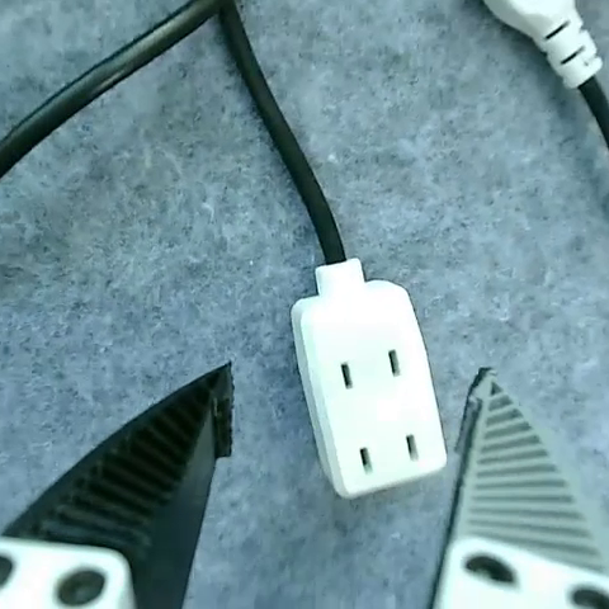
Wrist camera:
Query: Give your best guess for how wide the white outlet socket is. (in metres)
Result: 0.03
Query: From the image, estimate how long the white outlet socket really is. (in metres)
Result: 0.06
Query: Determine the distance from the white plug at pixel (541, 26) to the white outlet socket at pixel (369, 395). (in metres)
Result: 0.10
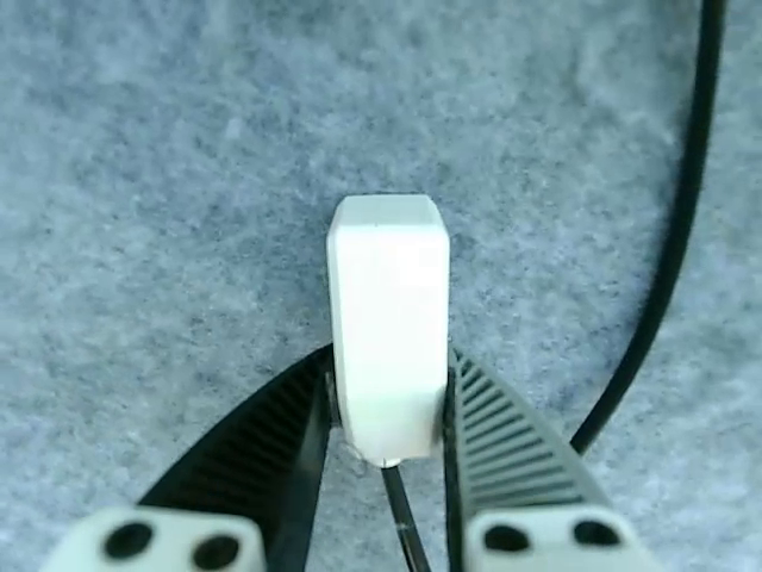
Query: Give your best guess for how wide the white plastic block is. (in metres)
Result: 0.02
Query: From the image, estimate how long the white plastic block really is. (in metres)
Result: 0.06
